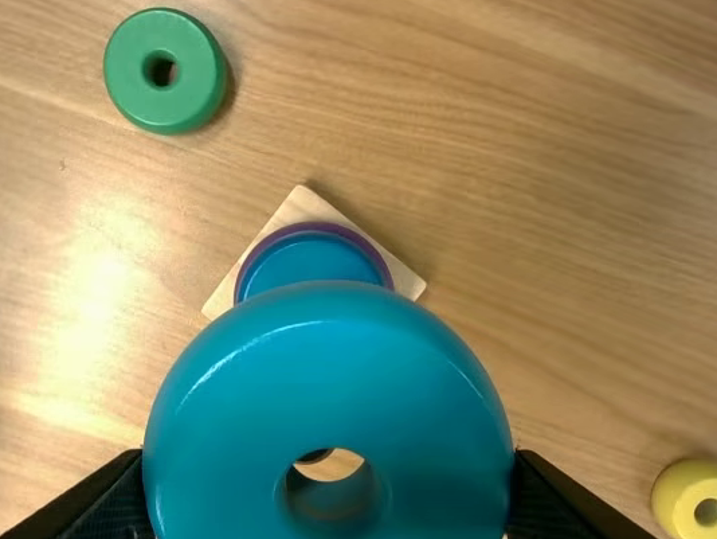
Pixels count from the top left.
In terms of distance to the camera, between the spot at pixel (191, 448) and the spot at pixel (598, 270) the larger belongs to the spot at pixel (598, 270).
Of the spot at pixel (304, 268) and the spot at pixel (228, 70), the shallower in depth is the spot at pixel (304, 268).
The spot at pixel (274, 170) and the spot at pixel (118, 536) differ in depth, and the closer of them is the spot at pixel (118, 536).
